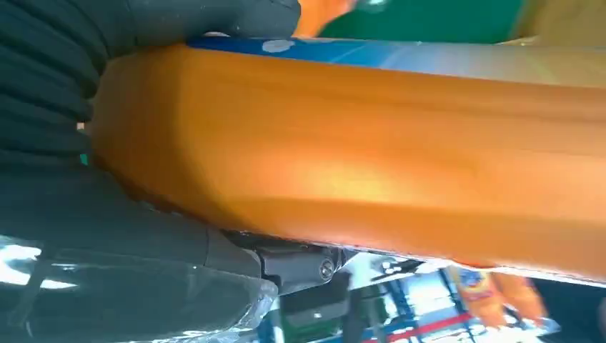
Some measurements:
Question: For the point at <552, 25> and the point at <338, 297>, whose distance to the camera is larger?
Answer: the point at <338, 297>

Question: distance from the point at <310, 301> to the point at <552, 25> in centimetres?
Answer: approx. 76.2 cm

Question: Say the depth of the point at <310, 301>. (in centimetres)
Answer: approx. 83.9 cm

